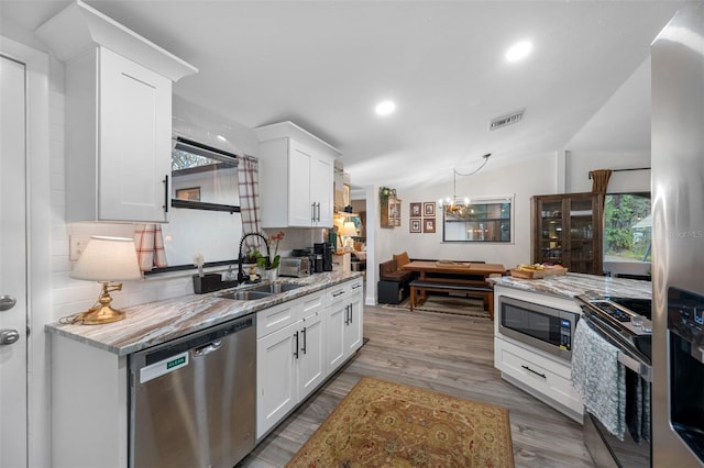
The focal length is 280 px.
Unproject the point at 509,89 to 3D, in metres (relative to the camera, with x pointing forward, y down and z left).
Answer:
(2.66, -1.37, -1.49)

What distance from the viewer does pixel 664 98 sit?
0.74 meters

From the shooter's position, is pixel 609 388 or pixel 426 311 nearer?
pixel 609 388

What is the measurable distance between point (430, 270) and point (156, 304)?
174 inches

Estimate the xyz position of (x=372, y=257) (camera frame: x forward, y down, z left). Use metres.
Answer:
(5.46, 0.46, -0.39)

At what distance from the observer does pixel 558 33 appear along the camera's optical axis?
6.49 ft

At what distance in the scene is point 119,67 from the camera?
4.54 ft

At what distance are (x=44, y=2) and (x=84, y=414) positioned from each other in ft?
5.98

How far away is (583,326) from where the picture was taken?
1.62 metres

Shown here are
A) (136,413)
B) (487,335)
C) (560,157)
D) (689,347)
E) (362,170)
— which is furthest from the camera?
(560,157)

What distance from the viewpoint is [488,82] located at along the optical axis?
2.48 m

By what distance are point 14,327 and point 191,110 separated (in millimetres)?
1618

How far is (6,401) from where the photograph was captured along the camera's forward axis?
50.6 inches

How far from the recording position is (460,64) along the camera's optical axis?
6.98ft

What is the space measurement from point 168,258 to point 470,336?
353 centimetres

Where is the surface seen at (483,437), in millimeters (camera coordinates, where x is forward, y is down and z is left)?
(1879, 1360, -876)

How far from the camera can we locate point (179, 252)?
2.09 m

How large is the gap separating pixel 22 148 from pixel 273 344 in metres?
1.62

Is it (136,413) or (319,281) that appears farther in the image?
(319,281)

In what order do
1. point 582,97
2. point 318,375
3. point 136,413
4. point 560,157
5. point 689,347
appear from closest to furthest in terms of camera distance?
point 689,347, point 136,413, point 318,375, point 582,97, point 560,157

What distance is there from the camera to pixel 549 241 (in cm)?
512

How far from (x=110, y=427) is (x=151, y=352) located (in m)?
0.33

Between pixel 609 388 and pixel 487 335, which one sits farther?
pixel 487 335
